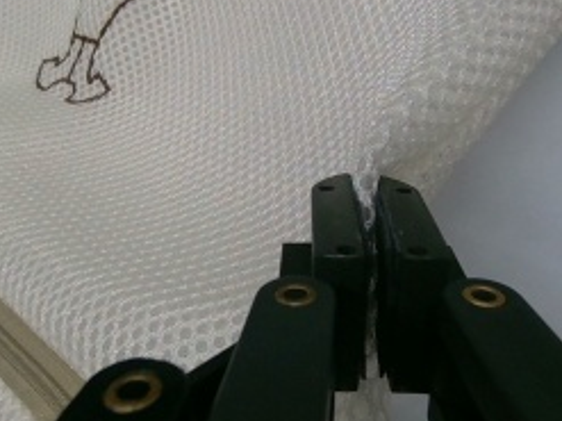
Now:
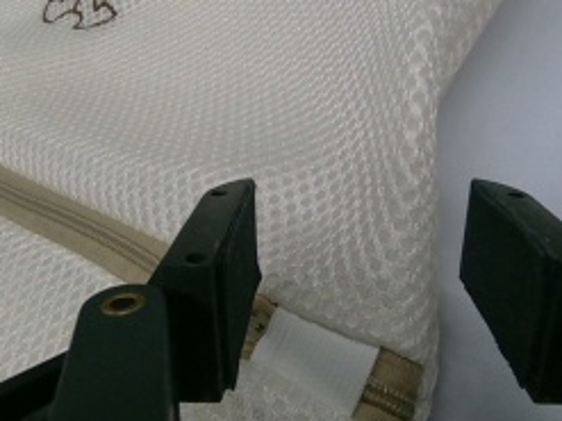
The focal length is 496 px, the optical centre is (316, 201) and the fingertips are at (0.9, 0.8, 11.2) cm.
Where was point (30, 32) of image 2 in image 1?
[20, 99]
